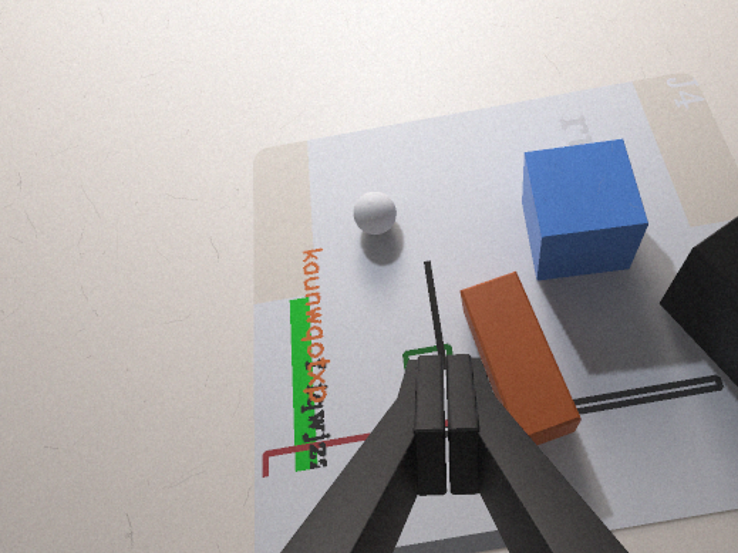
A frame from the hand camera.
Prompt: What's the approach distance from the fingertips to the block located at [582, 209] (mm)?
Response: 143 millimeters

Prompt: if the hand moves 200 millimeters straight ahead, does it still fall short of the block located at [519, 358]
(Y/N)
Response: N

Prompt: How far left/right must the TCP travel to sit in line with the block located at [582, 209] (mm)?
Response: right by 73 millimeters

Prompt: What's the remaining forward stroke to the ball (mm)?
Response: 188 millimeters

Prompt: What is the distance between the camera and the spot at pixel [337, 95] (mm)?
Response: 434 millimeters

